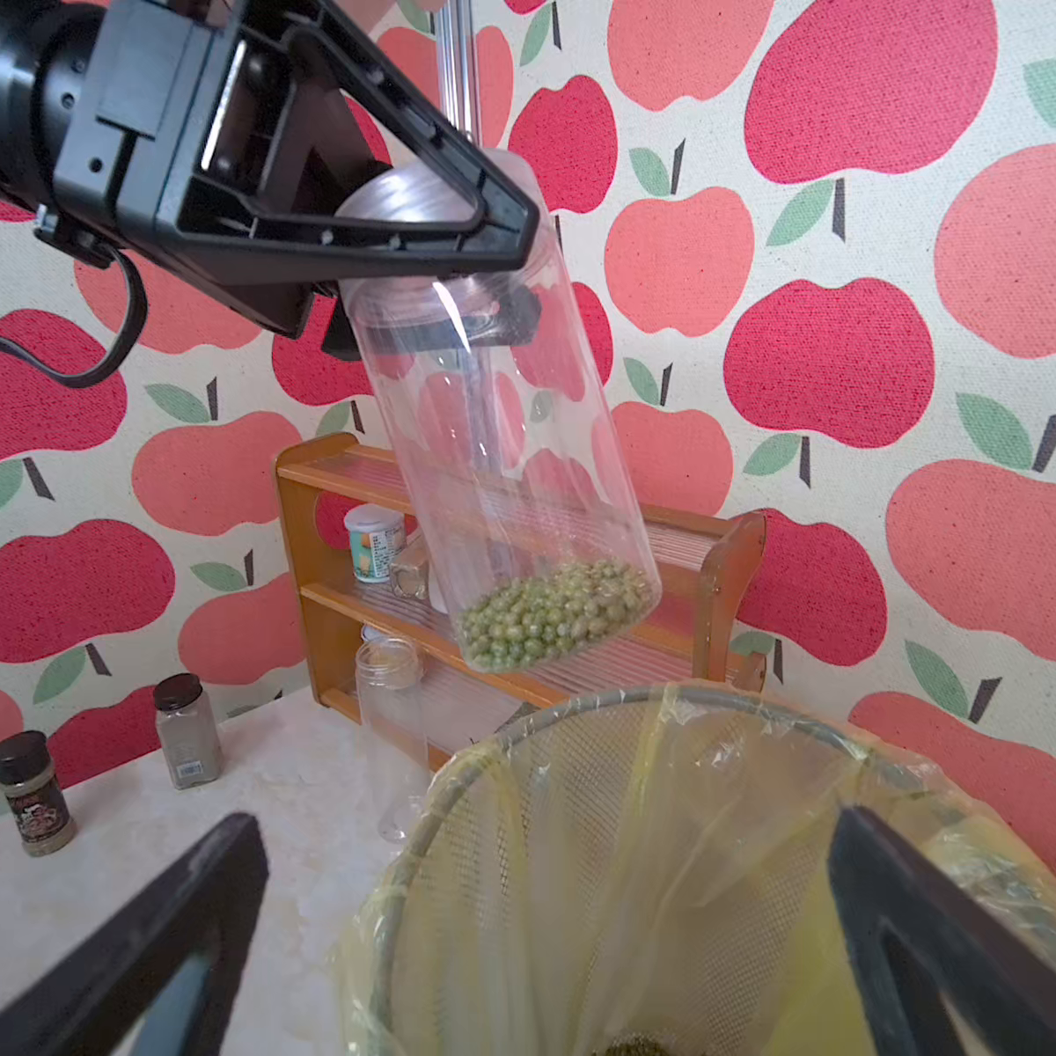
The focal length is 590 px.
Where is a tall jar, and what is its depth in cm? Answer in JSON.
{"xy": [479, 361], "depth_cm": 14.6}
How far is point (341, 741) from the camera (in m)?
0.689
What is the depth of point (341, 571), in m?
0.712
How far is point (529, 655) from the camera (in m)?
0.155
